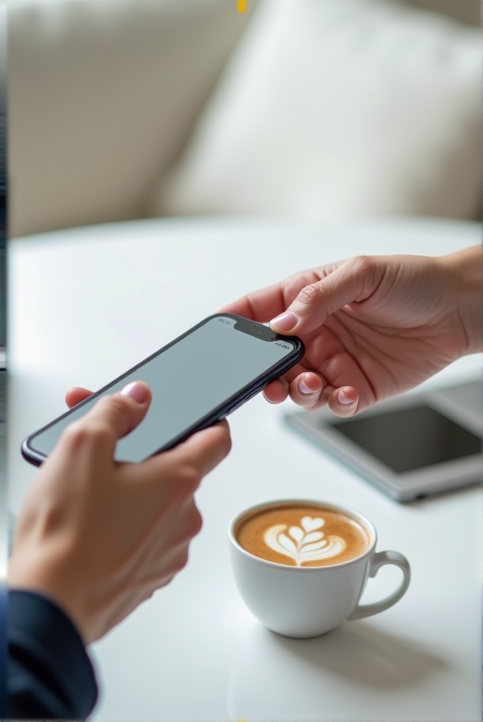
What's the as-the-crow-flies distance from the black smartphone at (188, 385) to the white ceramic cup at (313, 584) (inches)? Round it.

roughly 5 inches

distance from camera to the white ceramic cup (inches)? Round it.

roughly 27 inches

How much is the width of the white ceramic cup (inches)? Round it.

roughly 4 inches

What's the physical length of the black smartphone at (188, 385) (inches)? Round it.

roughly 6 inches

